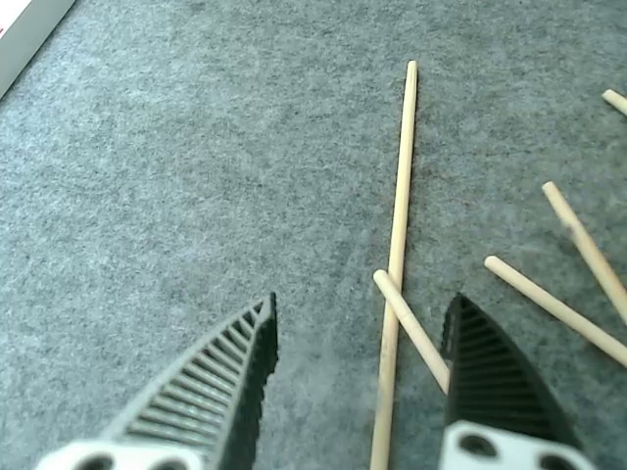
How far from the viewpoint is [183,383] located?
9.2 centimetres

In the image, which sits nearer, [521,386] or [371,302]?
[521,386]

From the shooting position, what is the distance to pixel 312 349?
170mm

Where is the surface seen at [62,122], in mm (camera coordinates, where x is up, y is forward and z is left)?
(61, 241, 136)

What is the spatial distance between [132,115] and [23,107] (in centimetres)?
7.0

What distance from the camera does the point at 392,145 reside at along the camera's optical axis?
0.672ft

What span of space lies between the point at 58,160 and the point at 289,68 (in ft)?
0.42

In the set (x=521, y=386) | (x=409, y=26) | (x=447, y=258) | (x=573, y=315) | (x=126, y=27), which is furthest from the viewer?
(x=126, y=27)

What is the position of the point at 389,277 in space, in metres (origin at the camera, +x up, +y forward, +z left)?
(-0.017, 0.175, -0.031)

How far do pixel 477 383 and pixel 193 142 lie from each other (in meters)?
0.18

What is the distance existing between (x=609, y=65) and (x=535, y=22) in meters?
0.04

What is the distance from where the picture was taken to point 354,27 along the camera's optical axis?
0.792 feet

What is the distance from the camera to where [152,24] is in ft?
0.87

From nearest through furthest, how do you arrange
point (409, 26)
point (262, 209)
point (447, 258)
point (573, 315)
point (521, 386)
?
point (521, 386), point (573, 315), point (447, 258), point (262, 209), point (409, 26)

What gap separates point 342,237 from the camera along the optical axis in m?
0.19

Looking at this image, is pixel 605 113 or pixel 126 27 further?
pixel 126 27

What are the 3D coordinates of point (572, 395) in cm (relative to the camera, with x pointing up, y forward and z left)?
(-5.5, 15.1, -8.9)

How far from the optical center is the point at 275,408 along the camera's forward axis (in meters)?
0.16

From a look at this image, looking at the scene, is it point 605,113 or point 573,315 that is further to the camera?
point 605,113

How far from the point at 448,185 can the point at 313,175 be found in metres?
0.06

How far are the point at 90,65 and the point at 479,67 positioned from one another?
0.21 metres

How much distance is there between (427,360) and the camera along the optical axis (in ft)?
0.51

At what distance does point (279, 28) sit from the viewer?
24.9 cm
